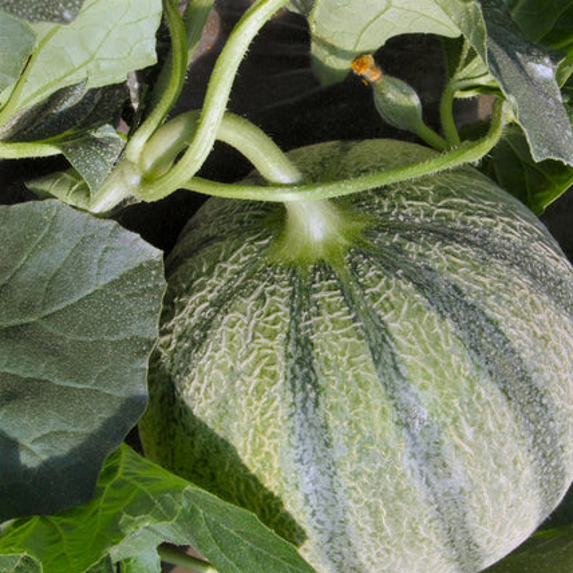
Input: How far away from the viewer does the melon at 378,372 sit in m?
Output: about 0.45 m
